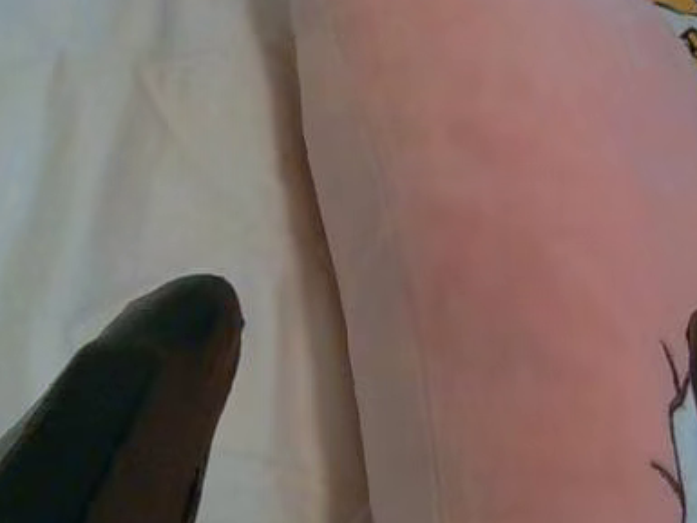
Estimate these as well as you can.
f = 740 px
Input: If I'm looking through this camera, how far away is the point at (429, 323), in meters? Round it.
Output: around 0.23 m
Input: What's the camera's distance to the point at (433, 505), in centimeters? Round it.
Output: around 22 cm
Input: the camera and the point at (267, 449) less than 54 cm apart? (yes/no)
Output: yes
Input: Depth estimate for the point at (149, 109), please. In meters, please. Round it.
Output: around 0.33 m
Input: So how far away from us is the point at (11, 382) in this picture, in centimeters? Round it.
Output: around 25 cm
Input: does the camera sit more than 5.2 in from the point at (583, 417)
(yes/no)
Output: yes
